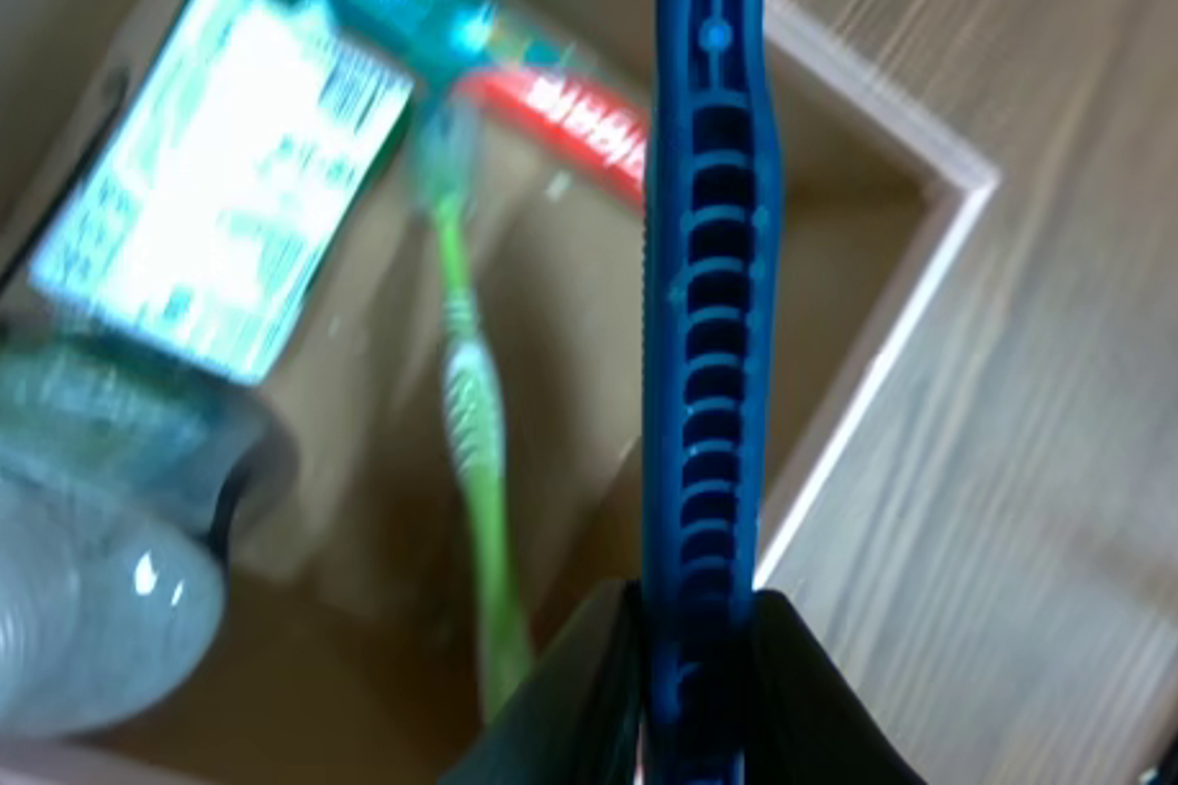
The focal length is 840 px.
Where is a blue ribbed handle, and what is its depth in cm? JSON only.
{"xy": [714, 165], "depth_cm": 7.3}
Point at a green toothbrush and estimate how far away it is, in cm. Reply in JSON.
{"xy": [445, 142], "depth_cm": 22.7}
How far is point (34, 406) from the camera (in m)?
0.16
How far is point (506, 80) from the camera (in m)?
0.23
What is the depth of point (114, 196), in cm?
19.2
